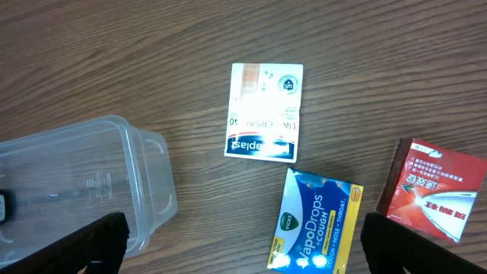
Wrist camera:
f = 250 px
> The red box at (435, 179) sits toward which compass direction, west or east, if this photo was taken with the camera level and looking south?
West
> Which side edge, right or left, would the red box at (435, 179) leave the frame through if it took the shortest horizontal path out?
Right
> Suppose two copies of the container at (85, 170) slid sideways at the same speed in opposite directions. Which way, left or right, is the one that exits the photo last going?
Right
